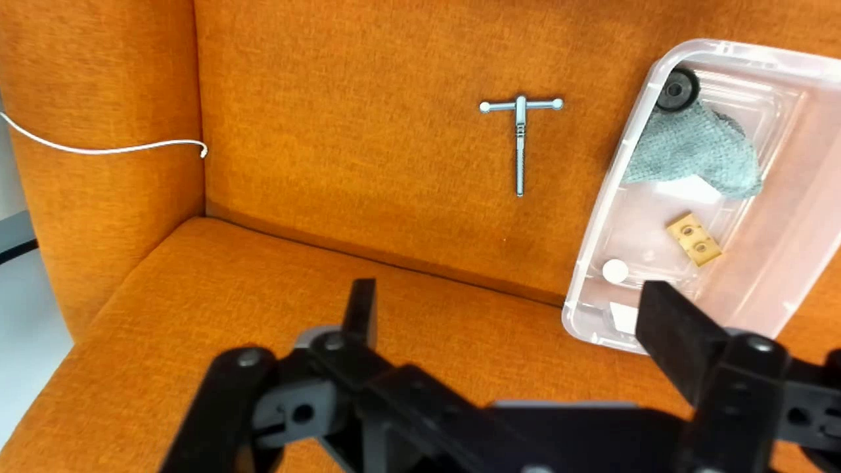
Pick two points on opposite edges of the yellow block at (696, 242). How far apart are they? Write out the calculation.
Real span ≈ 8.2 cm
Edges: (677, 219), (711, 261)
Span in pixels = √((711 − 677)² + (261 − 219)²) = 54 px
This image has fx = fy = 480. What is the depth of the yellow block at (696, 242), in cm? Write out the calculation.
Depth = focal length × real span ÷ span in pixels = 480 × 8.2 ÷ 54 = 72.9 cm
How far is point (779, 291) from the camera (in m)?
0.635
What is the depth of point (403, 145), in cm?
74.0
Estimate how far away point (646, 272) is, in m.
0.778
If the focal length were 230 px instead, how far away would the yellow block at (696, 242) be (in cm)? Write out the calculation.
Depth = focal length × real span ÷ span in pixels = 230 × 8.2 ÷ 54 = 34.9 cm
